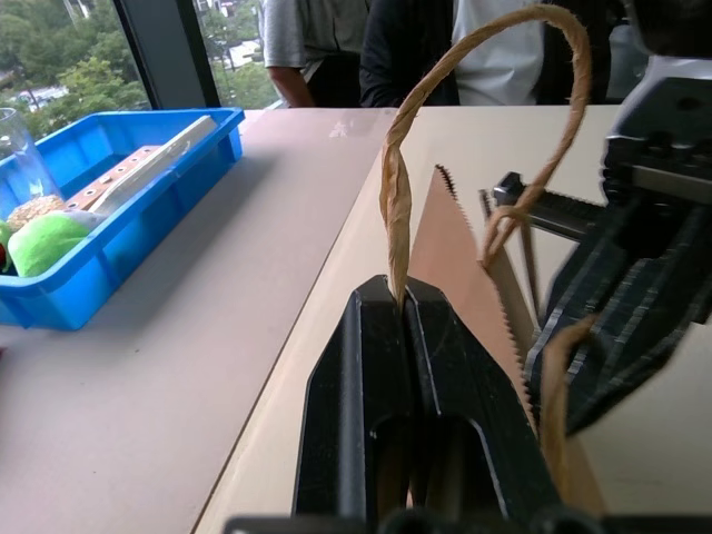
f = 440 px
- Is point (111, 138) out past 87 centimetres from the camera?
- no
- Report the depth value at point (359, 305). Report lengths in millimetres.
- around 75 millimetres
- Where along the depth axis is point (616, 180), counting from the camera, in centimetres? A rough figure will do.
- around 13 centimetres
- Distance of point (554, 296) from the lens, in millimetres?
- around 120 millimetres
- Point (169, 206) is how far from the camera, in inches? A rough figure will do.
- around 17 inches
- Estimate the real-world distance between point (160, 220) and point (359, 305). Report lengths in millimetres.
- around 393 millimetres
